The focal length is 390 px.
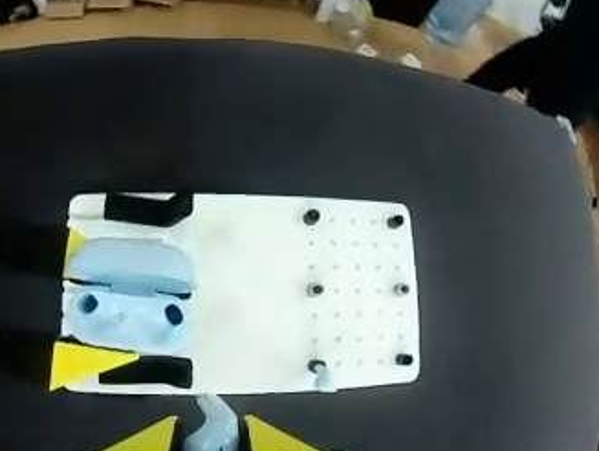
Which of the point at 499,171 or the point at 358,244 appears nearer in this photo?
the point at 358,244

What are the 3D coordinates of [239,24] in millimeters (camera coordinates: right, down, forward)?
(-186, -753, 1294)

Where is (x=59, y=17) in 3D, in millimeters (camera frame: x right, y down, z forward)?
(-845, -847, 1120)

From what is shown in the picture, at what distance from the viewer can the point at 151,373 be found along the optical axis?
0.778 ft

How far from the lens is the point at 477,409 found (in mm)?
329

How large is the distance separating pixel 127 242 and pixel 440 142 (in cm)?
36.5

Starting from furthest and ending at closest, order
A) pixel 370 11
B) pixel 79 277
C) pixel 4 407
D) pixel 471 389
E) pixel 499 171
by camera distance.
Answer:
1. pixel 370 11
2. pixel 499 171
3. pixel 471 389
4. pixel 4 407
5. pixel 79 277

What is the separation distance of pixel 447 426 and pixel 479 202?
232 millimetres

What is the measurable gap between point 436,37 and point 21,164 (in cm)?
173.4

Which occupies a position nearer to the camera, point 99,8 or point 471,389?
point 471,389

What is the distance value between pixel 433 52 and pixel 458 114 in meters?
1.334

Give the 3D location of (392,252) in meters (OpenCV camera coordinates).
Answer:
(0.084, 0.022, 0.341)

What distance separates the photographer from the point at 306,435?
0.279 meters

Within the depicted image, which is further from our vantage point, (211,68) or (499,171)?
(499,171)

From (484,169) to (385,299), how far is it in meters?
0.213

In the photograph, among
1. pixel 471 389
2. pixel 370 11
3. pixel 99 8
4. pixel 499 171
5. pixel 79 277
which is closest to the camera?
pixel 79 277

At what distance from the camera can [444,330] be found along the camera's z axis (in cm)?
34.0

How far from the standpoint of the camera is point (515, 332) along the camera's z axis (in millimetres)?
366

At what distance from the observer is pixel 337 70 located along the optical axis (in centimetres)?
39.5

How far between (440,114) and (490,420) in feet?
1.092

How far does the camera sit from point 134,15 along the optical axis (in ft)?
3.963

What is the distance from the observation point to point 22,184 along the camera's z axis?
0.275 meters

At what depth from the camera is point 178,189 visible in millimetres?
310
